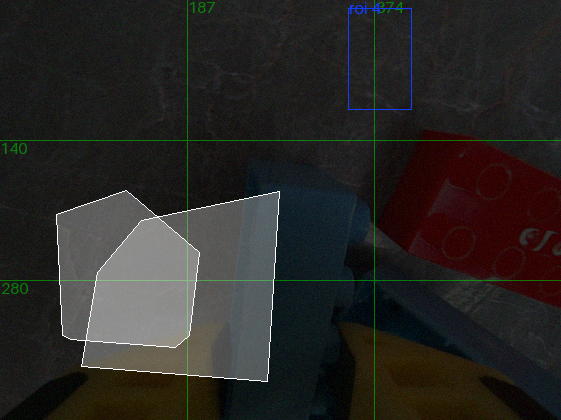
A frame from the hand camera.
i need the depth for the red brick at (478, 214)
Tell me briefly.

The camera is separated from the red brick at (478, 214) by 8.7 cm.

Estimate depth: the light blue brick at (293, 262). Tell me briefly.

In this image, the depth of the light blue brick at (293, 262) is roughly 6.8 cm.

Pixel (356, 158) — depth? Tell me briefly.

The z-distance from the camera to pixel (356, 158) is 9.7 cm.

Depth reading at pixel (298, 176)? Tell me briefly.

Looking through the camera, pixel (298, 176) is about 7.6 cm away.

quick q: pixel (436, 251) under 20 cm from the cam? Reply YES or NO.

YES.

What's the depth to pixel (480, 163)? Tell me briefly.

From the lens, pixel (480, 163) is about 8.3 cm away.

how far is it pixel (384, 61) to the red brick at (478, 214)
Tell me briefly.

The 3D distance between pixel (384, 61) and the red brick at (478, 214) comes to 4.6 cm.

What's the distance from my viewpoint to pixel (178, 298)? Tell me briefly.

The estimated depth of pixel (178, 298) from the camera is 10.2 cm.

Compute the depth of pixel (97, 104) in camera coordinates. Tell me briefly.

Pixel (97, 104) is at a depth of 8.3 cm.

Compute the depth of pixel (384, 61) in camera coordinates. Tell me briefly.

The estimated depth of pixel (384, 61) from the camera is 9.0 cm.

